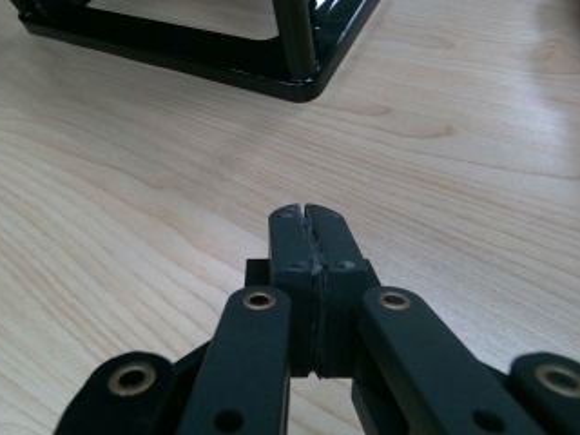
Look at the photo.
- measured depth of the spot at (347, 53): 23.5 centimetres
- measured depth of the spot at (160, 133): 22.9 centimetres
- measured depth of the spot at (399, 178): 18.9 centimetres
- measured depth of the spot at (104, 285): 18.6 centimetres
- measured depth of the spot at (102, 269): 19.1 centimetres
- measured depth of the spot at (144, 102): 24.5 centimetres
